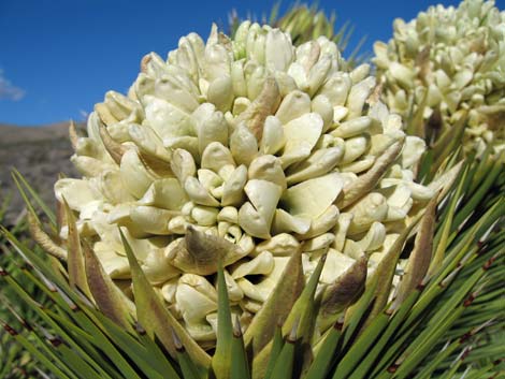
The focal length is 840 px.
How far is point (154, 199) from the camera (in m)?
0.481
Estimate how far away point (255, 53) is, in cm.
55.8
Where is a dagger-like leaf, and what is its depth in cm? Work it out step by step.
Position in the image: (160, 315)
Edges: (119, 230), (201, 374)
Apparent span = √((201 − 119)² + (374 − 230)²) = 166 px
Physical span ≈ 9.0 cm
Depth = focal length × physical span ÷ apparent span = 840 × 9.0 ÷ 166 = 45.5 cm
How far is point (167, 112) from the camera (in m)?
0.511
